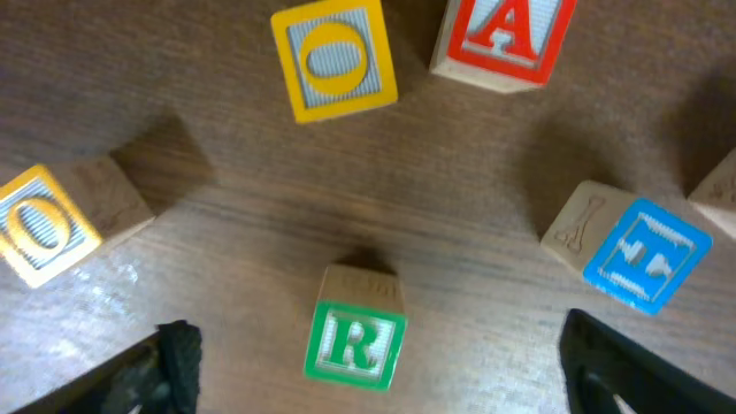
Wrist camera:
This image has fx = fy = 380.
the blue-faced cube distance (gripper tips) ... 9 centimeters
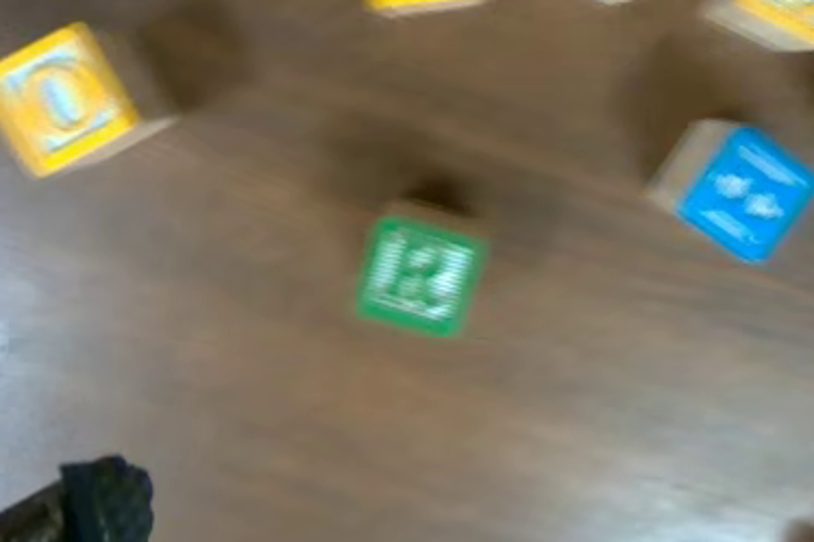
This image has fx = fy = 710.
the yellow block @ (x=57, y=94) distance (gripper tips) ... 16 centimeters
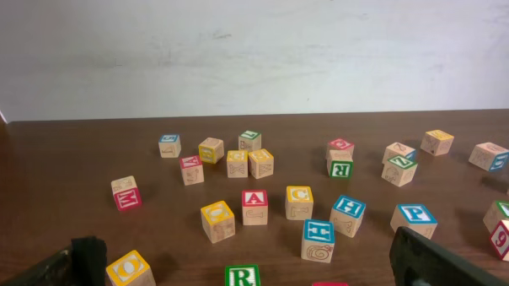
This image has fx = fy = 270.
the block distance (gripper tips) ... 23 centimeters
